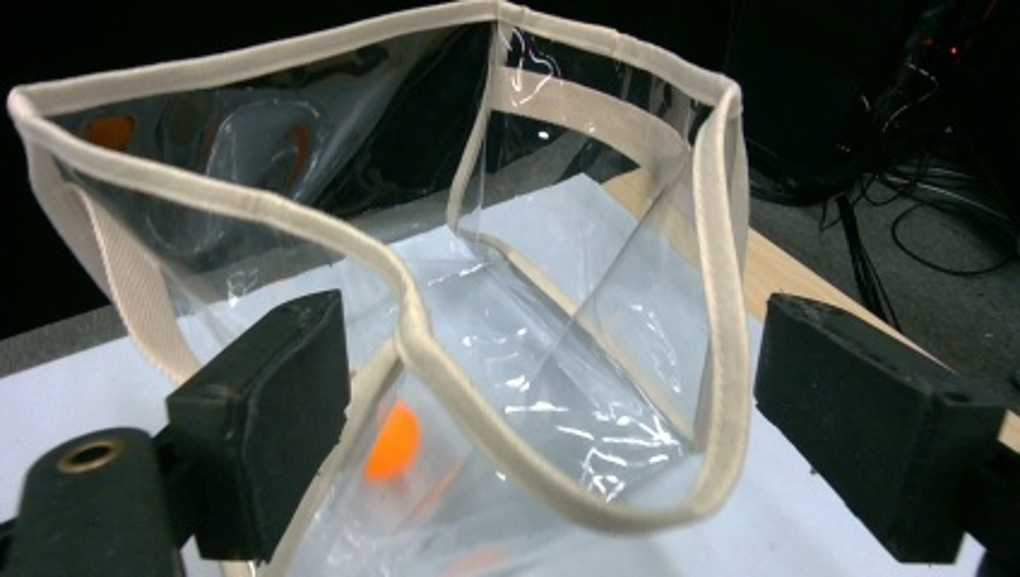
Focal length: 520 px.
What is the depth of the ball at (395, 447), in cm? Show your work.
Actual size: about 4.2 cm
Edge pixels: (379, 482), (412, 415)
Size in pixels = sqrt((412 - 379)^2 + (482 - 415)^2) = 75 px
Distance = focal length * actual size / size in pixels = 520 * 4.2 / 75 = 29.1 cm
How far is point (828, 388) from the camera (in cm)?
8.0
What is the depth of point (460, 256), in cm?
41.5
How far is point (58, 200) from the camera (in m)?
0.198
